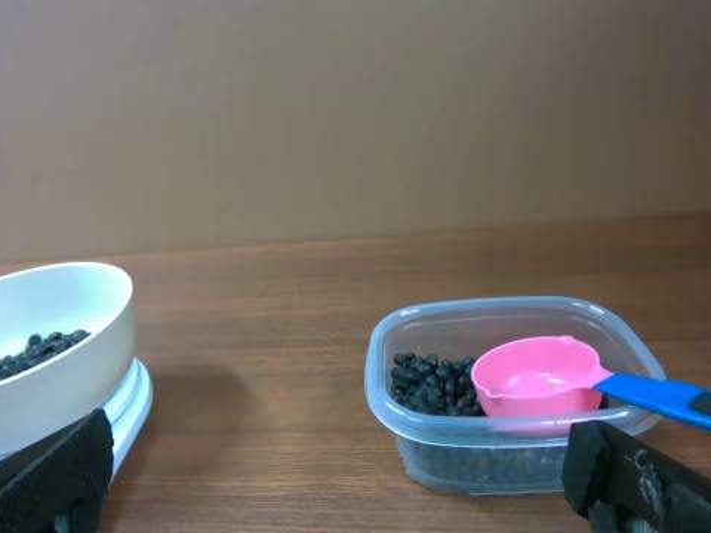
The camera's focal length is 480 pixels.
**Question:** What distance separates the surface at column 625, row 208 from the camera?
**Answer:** About 60.4 centimetres

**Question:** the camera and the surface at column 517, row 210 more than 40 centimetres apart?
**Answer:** Yes

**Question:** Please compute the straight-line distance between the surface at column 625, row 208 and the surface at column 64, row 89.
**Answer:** About 70.2 centimetres

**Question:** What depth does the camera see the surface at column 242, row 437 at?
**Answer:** About 33.9 centimetres

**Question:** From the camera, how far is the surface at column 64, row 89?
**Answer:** About 56.4 centimetres

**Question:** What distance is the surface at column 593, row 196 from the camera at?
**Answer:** About 59.9 centimetres

